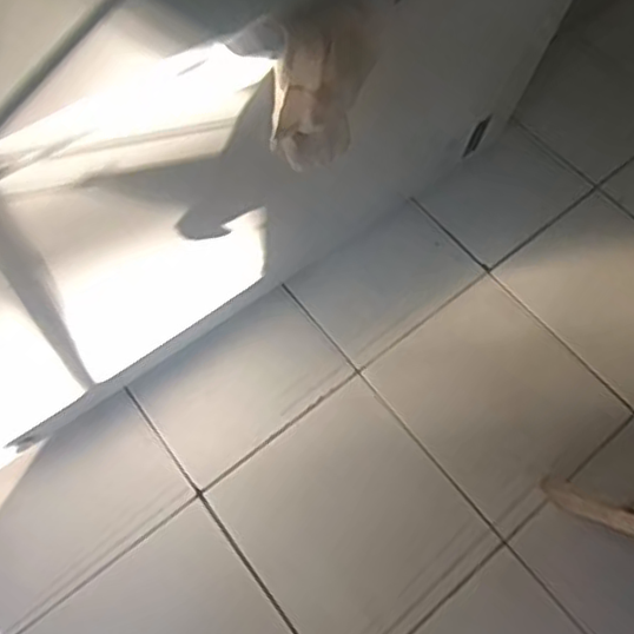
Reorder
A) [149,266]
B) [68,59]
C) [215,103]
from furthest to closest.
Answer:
[149,266], [215,103], [68,59]

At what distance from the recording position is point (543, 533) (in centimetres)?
144.6

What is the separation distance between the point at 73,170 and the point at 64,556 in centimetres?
80.2

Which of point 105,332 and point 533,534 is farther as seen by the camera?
point 533,534

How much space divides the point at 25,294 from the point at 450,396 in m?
0.917

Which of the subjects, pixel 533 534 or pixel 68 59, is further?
pixel 533 534

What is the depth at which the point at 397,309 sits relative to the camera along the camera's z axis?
1593mm

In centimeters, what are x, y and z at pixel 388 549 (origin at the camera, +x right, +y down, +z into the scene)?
(11.7, 40.3, 142.8)

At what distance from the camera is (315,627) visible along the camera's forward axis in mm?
1352

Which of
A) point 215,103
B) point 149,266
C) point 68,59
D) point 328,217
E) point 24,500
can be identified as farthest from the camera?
point 328,217

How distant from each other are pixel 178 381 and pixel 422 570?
1.809 feet

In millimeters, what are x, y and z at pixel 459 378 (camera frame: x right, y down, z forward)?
(276, 112, 1569)

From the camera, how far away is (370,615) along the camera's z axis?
137.7cm

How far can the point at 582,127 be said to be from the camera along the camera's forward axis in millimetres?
1999

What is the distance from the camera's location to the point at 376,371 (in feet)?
5.059

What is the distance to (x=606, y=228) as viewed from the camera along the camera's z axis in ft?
5.916

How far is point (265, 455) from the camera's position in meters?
1.445

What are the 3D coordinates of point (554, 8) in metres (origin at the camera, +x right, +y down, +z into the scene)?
(0.445, -0.588, 1.378)

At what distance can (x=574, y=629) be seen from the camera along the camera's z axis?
4.573ft

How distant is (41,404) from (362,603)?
0.650 metres

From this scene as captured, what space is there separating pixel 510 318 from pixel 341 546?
59.6 cm

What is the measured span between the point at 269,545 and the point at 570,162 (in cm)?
118.0

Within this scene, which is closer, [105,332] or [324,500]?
[105,332]
